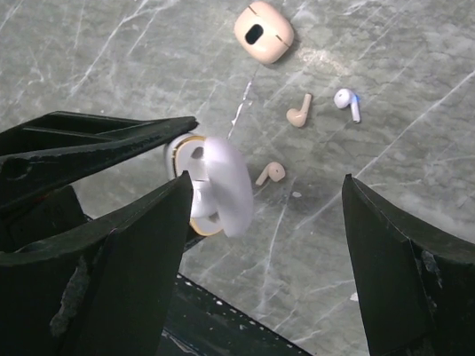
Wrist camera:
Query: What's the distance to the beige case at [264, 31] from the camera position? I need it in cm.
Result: 30.5cm
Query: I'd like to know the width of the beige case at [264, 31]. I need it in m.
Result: 0.054m
